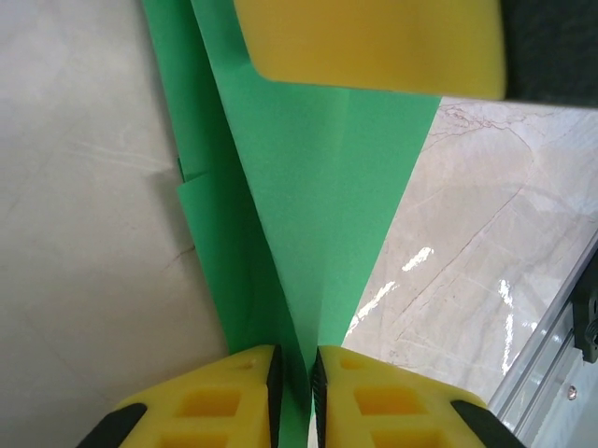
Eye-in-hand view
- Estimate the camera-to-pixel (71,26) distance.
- 6 cm.
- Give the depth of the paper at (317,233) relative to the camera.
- 9 cm.
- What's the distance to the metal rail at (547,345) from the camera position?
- 23 cm.
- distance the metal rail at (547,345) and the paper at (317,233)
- 22 cm.
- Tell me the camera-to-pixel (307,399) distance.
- 9 cm.
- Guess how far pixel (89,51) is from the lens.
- 6 cm.
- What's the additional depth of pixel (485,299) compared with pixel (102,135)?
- 10 cm.
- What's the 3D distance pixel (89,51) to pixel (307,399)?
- 9 cm.
